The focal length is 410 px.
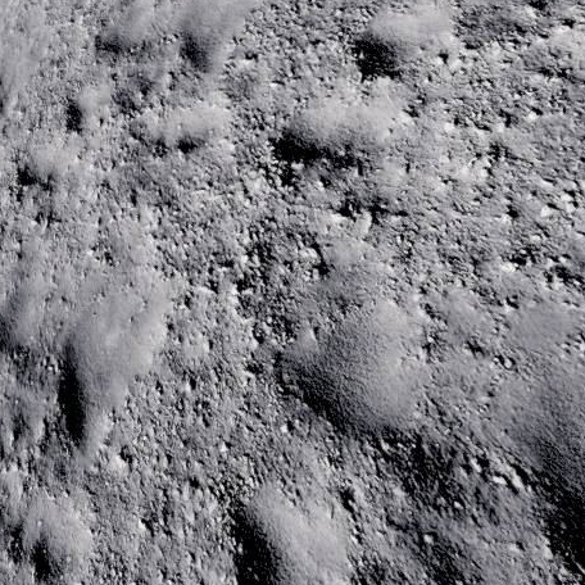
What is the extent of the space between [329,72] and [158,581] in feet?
14.6

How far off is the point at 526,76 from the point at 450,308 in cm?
181

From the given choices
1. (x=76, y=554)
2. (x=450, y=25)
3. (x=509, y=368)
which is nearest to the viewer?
(x=509, y=368)

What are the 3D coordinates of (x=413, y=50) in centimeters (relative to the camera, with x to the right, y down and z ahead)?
(101, -199, 365)

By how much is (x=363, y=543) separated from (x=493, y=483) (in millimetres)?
830

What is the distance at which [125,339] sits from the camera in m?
3.86

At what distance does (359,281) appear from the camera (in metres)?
3.07

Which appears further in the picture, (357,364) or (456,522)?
(357,364)

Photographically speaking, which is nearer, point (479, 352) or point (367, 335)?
point (479, 352)

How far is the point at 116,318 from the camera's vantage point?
13.2ft

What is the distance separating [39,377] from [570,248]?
15.5 feet

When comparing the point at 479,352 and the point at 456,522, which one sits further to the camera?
the point at 479,352

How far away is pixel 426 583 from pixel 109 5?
7.93 meters

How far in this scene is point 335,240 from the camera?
3.30 metres

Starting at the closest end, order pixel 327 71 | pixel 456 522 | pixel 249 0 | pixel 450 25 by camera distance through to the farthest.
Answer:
pixel 456 522 → pixel 450 25 → pixel 327 71 → pixel 249 0

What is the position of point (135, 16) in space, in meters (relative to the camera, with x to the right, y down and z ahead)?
(-2.13, -3.69, 6.00)

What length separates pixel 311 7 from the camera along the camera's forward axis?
4.44 m

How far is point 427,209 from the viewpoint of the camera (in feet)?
10.0

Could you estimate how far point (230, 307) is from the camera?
3.48 metres

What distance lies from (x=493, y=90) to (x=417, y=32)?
38.1 inches

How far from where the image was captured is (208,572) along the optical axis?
8.59 ft

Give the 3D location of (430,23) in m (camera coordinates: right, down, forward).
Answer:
(1.15, -2.22, 3.68)

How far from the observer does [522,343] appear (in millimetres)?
2429
